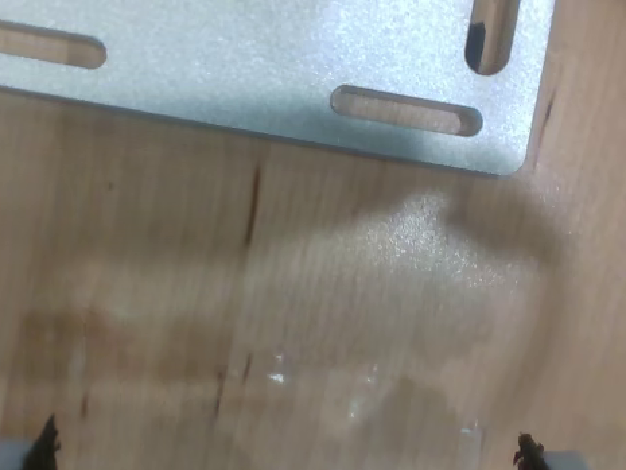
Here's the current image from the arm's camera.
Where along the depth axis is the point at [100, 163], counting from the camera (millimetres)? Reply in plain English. The estimated depth of the point at [100, 163] from the camera is 168 mm.
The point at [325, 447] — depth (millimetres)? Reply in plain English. Along the camera's viewing axis, the point at [325, 447] is 178 mm out.
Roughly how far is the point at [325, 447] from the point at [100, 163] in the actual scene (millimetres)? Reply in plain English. The Euclidean distance from the point at [325, 447] to the point at [100, 163] measures 77 mm.
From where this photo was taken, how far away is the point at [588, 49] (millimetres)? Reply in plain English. The point at [588, 49] lies at roughly 178 mm from the camera.
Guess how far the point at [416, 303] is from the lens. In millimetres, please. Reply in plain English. From the lens, the point at [416, 303] is about 178 mm away.
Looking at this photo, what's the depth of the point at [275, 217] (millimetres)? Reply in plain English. The point at [275, 217] appears at a camera distance of 173 mm.
